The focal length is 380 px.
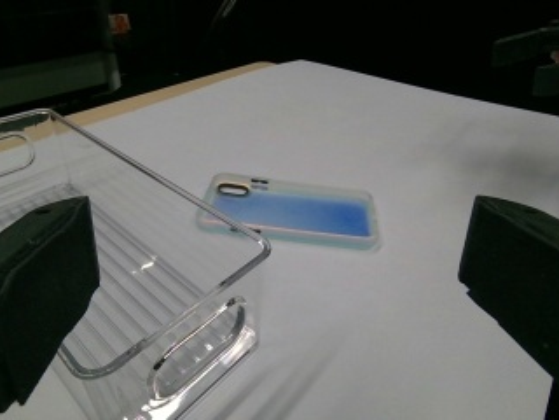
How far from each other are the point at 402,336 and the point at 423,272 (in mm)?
65

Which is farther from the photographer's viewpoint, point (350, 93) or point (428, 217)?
point (350, 93)

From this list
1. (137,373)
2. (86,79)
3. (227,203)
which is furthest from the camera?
(86,79)

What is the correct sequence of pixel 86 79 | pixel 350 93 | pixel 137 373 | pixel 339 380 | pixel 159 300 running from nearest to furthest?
pixel 137 373, pixel 339 380, pixel 159 300, pixel 350 93, pixel 86 79

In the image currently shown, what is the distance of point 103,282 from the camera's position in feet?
0.81

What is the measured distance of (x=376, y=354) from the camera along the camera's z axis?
0.730 feet

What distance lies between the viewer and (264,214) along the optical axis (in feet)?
1.07

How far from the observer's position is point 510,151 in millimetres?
470

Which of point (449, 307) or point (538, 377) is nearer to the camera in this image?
point (538, 377)

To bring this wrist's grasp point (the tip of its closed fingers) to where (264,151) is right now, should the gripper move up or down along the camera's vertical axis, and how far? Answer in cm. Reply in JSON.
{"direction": "up", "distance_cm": 7.2}

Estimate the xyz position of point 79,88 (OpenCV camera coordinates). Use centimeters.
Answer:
(-95.7, -58.1, 173.3)

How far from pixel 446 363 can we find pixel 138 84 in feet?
4.15

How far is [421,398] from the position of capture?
204 mm

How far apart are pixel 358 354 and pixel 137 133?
1.159ft

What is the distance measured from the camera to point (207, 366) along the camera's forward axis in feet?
0.59

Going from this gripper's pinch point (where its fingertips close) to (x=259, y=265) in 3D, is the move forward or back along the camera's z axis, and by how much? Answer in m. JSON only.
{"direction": "forward", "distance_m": 0.060}

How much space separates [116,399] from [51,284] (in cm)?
9.0

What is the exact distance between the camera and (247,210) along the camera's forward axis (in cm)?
32.7

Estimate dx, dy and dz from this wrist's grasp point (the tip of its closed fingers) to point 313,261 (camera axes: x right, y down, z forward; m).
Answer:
(0.022, 0.032, 0.170)

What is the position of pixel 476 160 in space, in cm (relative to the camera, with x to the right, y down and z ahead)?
(22.1, -5.7, 44.3)

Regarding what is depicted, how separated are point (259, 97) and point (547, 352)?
541 mm

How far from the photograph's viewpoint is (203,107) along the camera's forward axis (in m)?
0.52

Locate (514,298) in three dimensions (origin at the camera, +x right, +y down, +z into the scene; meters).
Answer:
(0.047, 0.018, 0.079)

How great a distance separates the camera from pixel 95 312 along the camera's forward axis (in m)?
0.23

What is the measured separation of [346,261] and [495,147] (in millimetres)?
307

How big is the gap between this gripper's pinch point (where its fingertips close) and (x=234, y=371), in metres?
0.13

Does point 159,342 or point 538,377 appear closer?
point 159,342
